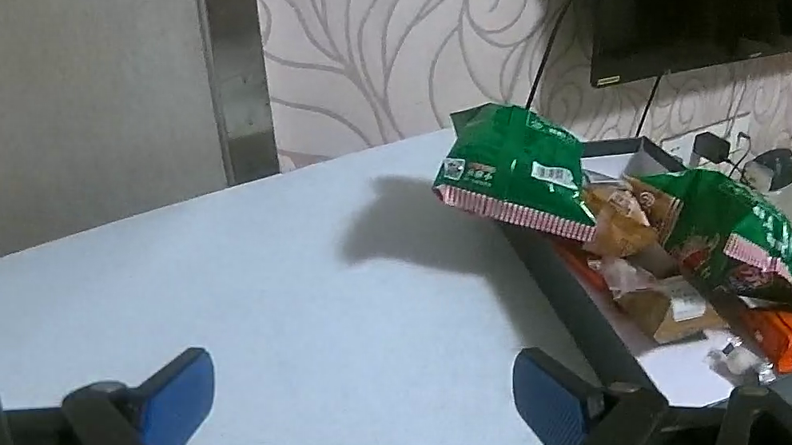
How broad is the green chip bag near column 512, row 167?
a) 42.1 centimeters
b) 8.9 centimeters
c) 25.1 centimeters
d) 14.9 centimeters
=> b
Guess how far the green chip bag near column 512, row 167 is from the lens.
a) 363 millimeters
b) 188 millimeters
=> a
